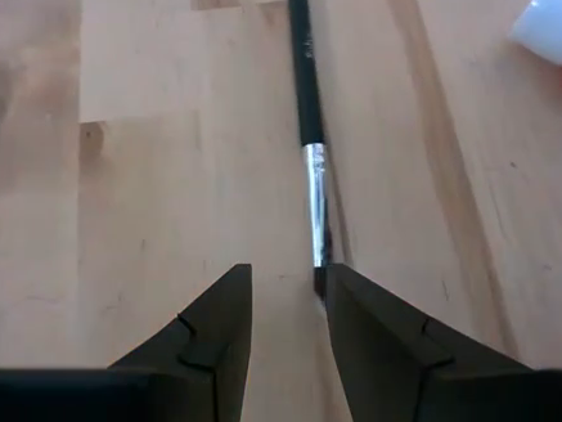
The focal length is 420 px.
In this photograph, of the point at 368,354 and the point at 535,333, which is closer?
the point at 368,354

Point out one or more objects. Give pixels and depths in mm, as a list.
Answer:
- wooden table [149, 191]: 137 mm
- thin black paintbrush [305, 115]: 144 mm

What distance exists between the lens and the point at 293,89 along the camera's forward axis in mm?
150

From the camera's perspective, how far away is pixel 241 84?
15.0 cm

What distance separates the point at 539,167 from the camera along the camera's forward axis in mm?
144

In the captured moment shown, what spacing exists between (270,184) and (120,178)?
0.168 feet

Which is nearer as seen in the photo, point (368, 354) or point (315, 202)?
point (368, 354)

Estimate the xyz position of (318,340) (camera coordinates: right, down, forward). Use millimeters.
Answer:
(11, 38, 125)

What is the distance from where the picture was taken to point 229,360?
0.219ft

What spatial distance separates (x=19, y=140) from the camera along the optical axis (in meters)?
0.141

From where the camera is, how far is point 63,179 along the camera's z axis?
0.137 m

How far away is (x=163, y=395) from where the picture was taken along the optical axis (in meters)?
0.035

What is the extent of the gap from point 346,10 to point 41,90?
0.389 feet

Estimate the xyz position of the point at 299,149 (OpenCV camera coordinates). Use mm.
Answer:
(6, -21, 143)

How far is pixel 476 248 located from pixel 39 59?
169 millimetres

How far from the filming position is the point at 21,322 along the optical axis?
0.123 m

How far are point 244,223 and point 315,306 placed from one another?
0.034m

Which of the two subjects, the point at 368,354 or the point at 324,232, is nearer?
the point at 368,354
